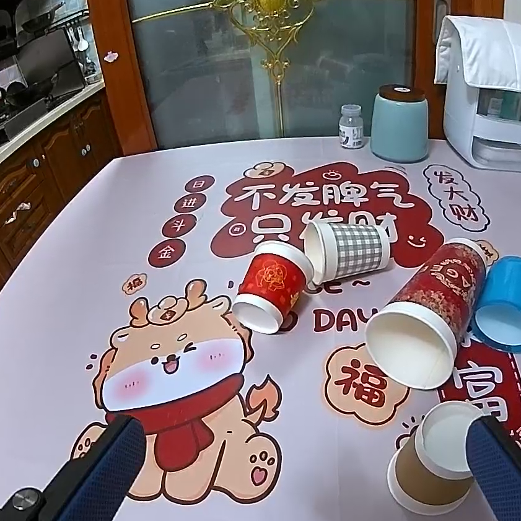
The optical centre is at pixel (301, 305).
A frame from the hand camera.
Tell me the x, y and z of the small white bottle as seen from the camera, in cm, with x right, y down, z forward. [10.0, -36.6, 69.1]
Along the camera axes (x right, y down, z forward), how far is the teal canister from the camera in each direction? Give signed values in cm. [17.8, -33.9, 61.6]
